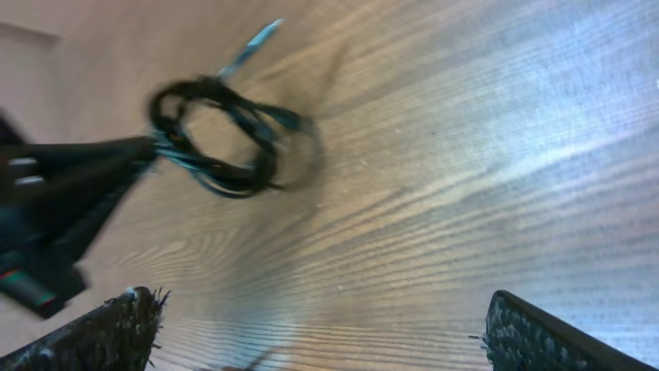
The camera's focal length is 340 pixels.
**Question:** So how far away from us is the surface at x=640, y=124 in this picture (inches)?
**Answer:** It's 7.5 in away.

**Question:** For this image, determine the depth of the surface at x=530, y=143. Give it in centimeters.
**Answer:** Looks like 22.4 cm.

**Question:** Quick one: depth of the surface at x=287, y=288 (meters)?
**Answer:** Looks like 0.377 m.

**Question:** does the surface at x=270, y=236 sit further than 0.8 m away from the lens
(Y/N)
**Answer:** N

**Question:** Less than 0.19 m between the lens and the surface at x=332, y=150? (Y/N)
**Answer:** N

